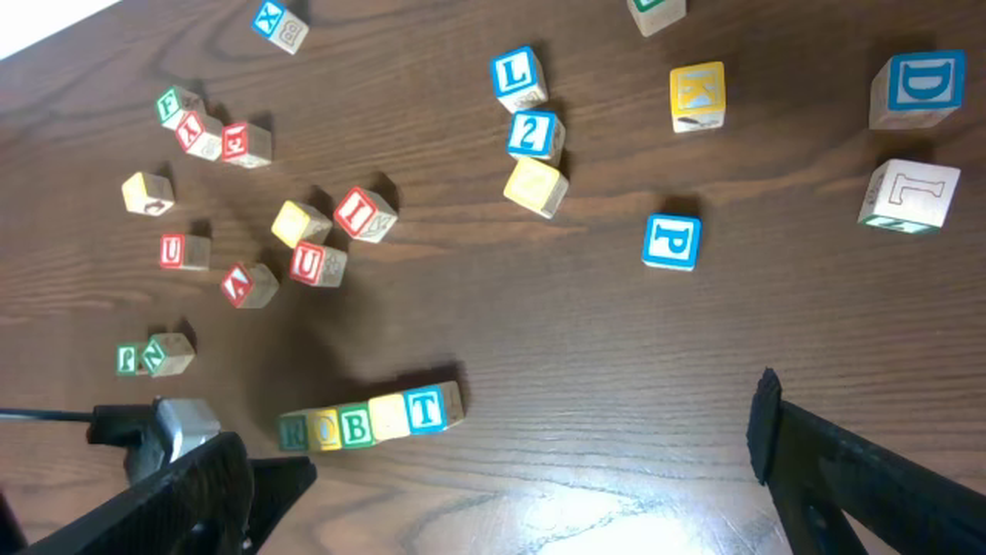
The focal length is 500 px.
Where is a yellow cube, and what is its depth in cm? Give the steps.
Location: (697, 79)
Endpoints: (695, 65), (700, 128)
Span in pixels = sqrt((700 - 695)^2 + (128 - 65)^2) = 63 px
Real span ≈ 3.7 cm
Distance = focal length * real span / span in pixels = 500 * 3.7 / 63 = 29.4 cm
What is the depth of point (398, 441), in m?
0.391
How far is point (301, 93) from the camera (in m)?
0.454
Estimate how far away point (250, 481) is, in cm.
9.5
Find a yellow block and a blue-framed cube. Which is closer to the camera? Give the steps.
Yellow block: pixel (389, 409), depth ≈ 36.1 cm
Blue-framed cube: pixel (672, 239), depth ≈ 29.7 cm
Compare the depths: 29.7 < 36.1
Closer: blue-framed cube
